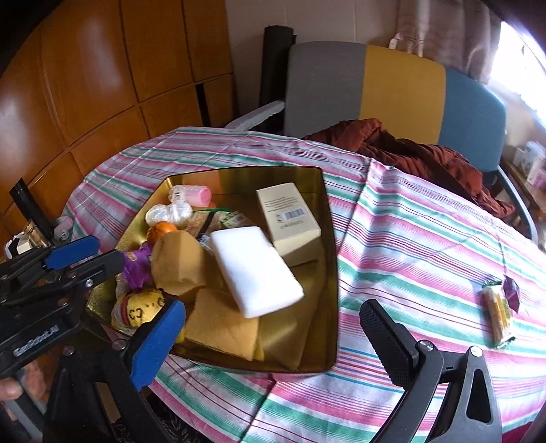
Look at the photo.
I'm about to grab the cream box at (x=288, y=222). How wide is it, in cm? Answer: roughly 5.2 centimeters
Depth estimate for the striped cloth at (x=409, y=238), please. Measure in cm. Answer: Looks like 26.5 centimeters.
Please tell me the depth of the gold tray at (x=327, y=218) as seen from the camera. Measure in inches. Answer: 9.4 inches from the camera.
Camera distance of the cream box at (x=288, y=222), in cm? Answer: 23.0 centimeters.
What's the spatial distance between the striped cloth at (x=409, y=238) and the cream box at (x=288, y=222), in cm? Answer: About 19.1 centimeters, straight-line.
